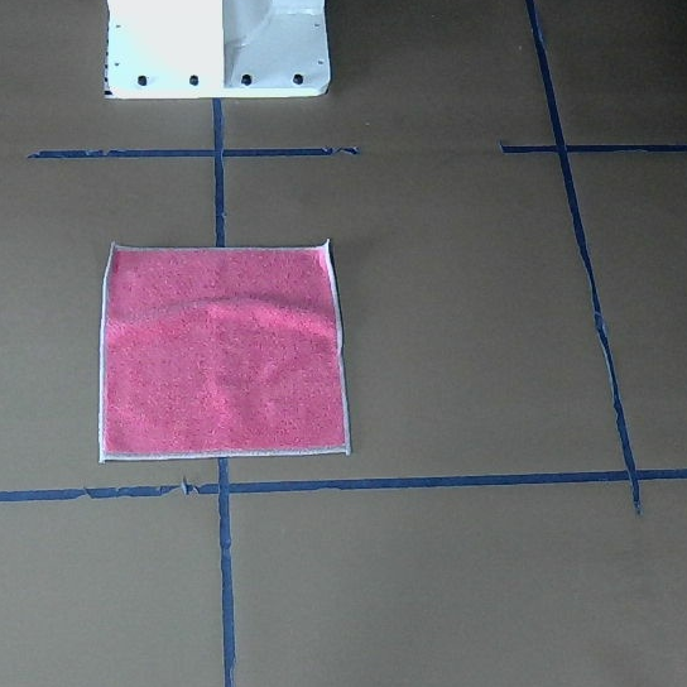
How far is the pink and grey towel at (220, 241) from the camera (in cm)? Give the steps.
Edge pixels: (113, 243), (326, 239)
True span ≈ 23.0 cm
Apparent span = sqrt((326 - 113)^2 + (243 - 239)^2) = 213 px
Focal length ≈ 870 px
Depth = focal length * true span / apparent span = 870 * 23.0 / 213 = 93.9 cm
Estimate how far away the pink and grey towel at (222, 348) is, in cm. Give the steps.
Edge pixels: (101, 353), (342, 344)
True span ≈ 24.5 cm
Apparent span = sqrt((342 - 101)^2 + (353 - 344)^2) = 241 px
Depth = focal length * true span / apparent span = 870 * 24.5 / 241 = 88.4 cm
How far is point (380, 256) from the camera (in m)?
0.954
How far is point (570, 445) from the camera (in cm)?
87.1
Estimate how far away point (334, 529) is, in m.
0.823
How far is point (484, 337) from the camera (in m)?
0.917
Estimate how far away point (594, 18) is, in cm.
111.6
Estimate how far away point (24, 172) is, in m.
0.973
